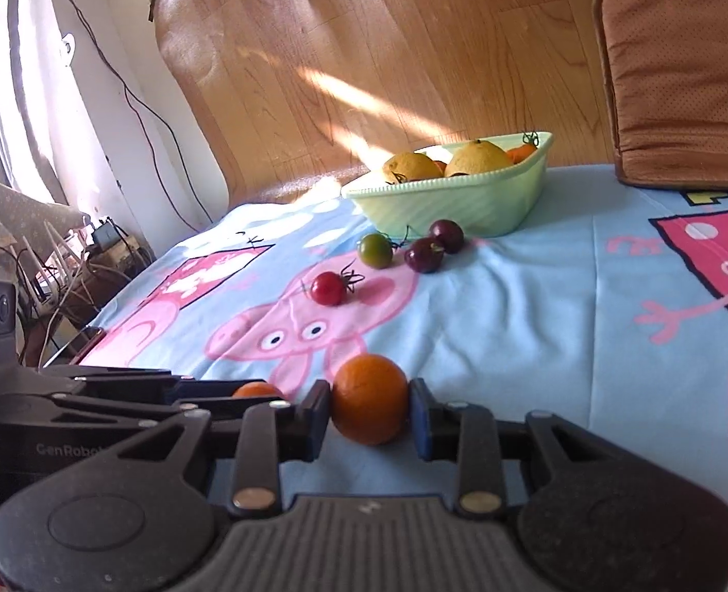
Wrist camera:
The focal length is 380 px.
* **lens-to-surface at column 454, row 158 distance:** 31.7 cm
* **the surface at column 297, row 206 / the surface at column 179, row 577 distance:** 60.1 cm
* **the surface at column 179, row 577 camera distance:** 3.7 cm
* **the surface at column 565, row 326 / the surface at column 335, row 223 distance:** 32.5 cm
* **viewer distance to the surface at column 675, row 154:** 29.3 cm
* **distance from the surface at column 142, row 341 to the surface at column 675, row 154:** 60.8 cm
